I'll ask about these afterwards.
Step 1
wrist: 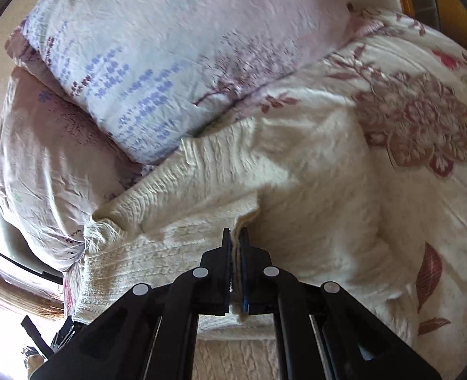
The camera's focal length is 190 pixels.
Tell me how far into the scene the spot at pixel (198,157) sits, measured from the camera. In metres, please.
Roughly 0.219m.

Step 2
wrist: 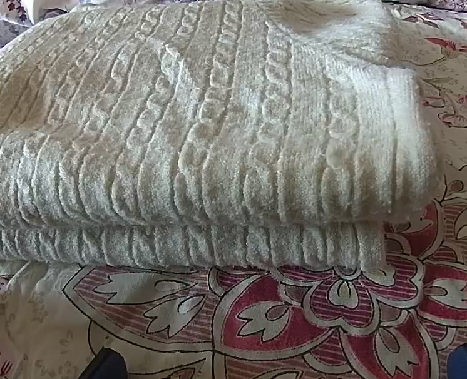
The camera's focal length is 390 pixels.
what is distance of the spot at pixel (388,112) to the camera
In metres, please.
0.110m from the camera.

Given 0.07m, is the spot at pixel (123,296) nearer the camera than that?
no

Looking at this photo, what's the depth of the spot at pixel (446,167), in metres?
Its depth is about 0.160m.

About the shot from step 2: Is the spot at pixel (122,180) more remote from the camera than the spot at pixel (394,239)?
no

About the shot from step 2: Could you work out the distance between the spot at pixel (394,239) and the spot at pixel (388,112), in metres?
I'd say 0.052m.

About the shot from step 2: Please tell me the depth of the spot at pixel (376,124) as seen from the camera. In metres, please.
Maybe 0.107m.

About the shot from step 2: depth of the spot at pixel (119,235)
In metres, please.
Roughly 0.127m from the viewpoint.

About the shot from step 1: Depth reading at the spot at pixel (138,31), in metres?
The spot at pixel (138,31) sits about 0.119m away.

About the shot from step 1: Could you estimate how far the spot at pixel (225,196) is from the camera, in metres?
The depth is 0.167m.

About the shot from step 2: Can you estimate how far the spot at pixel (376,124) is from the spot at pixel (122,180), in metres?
About 0.076m, straight-line.

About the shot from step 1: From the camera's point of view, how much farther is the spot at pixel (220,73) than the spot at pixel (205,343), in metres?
Just about 0.056m.

